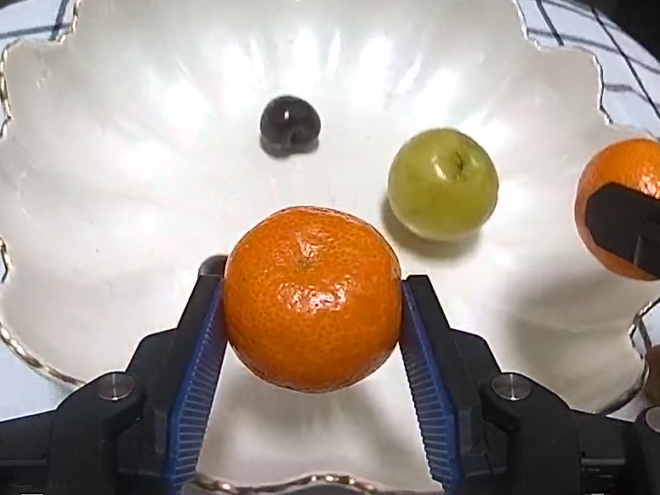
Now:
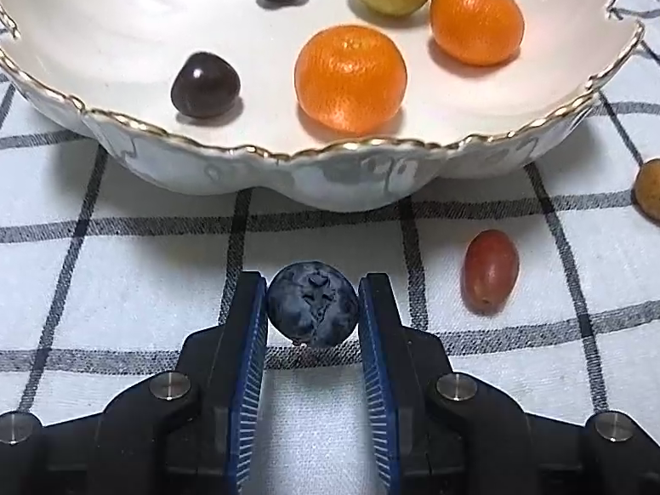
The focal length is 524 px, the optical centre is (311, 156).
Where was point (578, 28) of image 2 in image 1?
hidden
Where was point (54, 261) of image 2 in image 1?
hidden
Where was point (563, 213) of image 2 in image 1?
hidden
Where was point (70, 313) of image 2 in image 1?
out of view
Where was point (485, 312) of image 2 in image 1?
out of view
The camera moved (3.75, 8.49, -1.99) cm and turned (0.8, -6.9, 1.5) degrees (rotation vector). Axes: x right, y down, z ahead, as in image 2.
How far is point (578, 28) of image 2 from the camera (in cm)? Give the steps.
In image 1: hidden, so can't triangulate
Depth by eye ≈ 21.1 cm
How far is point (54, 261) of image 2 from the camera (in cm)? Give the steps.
In image 1: hidden, so can't triangulate
Depth by eye ≈ 17.4 cm
